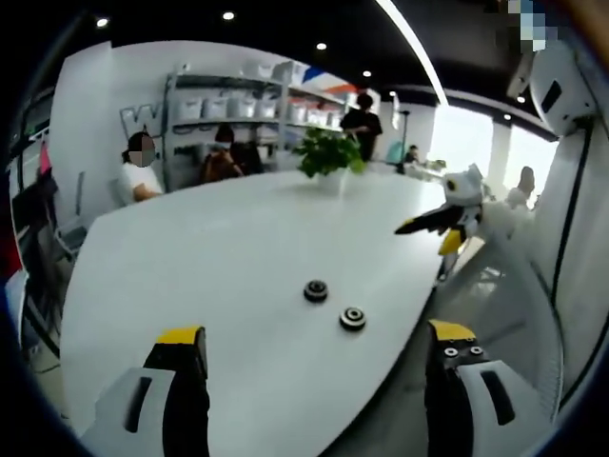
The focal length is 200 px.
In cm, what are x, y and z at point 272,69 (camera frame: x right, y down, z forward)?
(-51.9, -221.3, 206.7)

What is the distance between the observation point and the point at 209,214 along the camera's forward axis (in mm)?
653

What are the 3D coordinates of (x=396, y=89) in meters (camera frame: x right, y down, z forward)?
(2.264, -3.764, 4.021)

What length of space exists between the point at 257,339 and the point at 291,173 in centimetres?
126.0

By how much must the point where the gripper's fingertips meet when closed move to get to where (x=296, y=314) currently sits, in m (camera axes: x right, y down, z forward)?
(-0.027, 0.074, 0.192)

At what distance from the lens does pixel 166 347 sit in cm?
6.8

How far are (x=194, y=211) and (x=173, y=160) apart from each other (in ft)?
6.494

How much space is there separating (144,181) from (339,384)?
4.749 feet

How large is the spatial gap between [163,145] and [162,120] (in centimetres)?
32.0

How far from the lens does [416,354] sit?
9.64 inches

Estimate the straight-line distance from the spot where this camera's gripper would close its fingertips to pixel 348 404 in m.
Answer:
0.164

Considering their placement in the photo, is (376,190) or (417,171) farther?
(417,171)

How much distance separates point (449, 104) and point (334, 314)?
5.429 metres

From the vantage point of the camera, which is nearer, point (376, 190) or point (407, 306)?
point (407, 306)

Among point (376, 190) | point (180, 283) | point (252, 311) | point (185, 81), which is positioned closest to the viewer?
point (252, 311)

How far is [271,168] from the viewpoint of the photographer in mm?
2529

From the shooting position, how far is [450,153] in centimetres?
371.3

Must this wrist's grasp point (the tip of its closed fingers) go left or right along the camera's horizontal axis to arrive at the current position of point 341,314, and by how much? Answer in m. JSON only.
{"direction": "right", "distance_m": 0.043}

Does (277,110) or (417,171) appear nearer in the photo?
(277,110)

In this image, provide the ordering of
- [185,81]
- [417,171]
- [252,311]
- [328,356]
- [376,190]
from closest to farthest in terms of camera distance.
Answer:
[328,356] < [252,311] < [376,190] < [185,81] < [417,171]

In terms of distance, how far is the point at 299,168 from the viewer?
3.120 ft

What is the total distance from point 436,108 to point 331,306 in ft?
17.904

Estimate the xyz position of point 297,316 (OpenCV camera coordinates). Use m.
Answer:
(-0.021, 0.134, 0.304)

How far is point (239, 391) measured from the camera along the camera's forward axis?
7.04 inches

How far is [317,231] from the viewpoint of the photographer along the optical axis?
58.0cm

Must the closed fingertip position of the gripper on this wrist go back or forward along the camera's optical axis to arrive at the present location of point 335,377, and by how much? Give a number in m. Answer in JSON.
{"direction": "forward", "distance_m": 0.095}

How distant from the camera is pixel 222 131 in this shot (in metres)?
1.601
